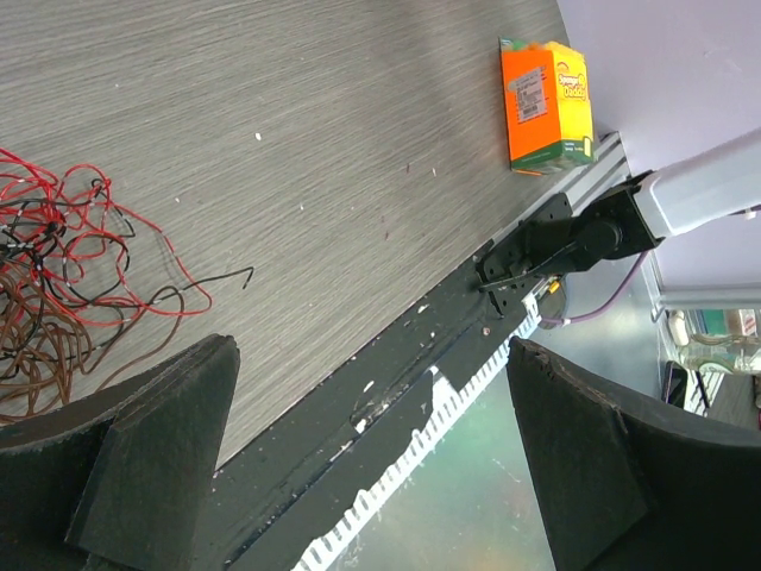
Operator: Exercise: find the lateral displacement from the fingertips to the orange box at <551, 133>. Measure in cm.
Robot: right 19.0 centimeters
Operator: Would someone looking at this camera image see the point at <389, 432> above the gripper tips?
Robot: no
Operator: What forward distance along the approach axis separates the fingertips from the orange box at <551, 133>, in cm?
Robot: 36.6 centimeters
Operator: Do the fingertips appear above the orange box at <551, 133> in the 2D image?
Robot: no
